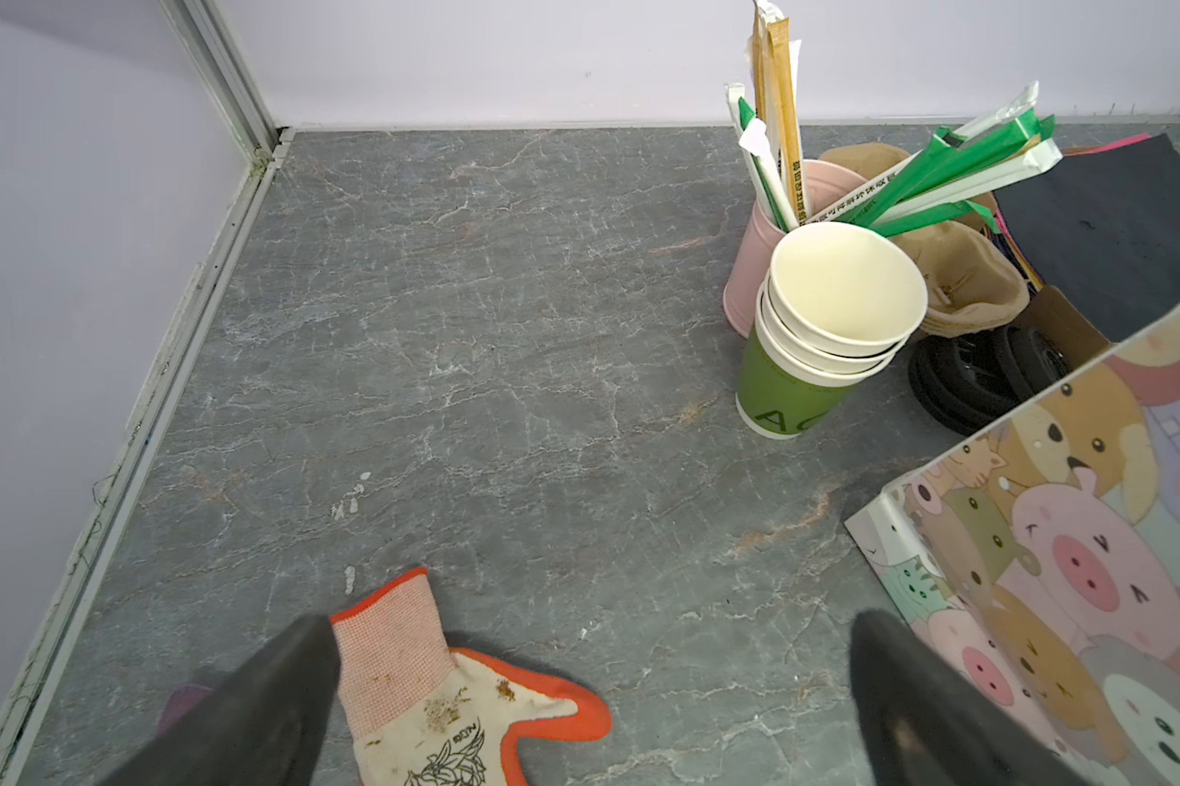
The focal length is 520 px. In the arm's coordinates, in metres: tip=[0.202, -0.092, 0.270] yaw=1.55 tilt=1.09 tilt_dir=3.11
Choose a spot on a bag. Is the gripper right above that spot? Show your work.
Bag: at (1112, 537)
Spot straight below the gripper: (564, 712)
Gap right in the image ≈ 0.197 m
Gap up in the image ≈ 0.043 m
Image right, in the arm's axes = (cos(yaw), sin(yaw)) = (cos(1.55), sin(1.55)) = (0.021, 1.000)
Image up, in the arm's axes = (-sin(yaw), cos(yaw)) = (-1.000, 0.021)
Move = gap right × image right + gap up × image up = 0.197 × (0.021, 1.000) + 0.043 × (-1.000, 0.021) = (-0.039, 0.198) m
Goal = tip + move = (0.202, -0.092) + (-0.039, 0.198) = (0.163, 0.106) m
Distance to move = √((-0.039)² + 0.198²) = 0.202 m
Lined up (within 0.02 m)? 0.202 ≥ 0.02, so no
